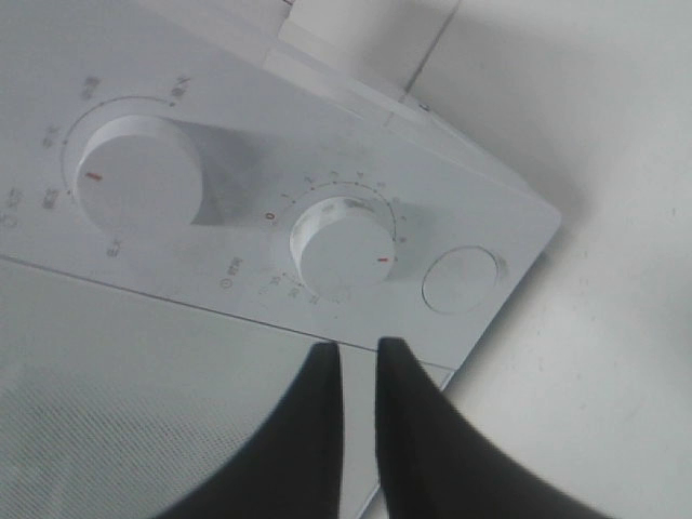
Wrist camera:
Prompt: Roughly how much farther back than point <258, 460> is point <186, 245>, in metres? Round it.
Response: 0.13 metres

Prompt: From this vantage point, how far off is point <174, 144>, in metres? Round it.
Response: 0.16 metres

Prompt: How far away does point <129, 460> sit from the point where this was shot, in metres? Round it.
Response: 0.24 metres

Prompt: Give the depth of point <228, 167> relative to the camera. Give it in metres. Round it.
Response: 0.19 metres

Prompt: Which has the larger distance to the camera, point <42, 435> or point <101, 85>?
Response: point <42, 435>

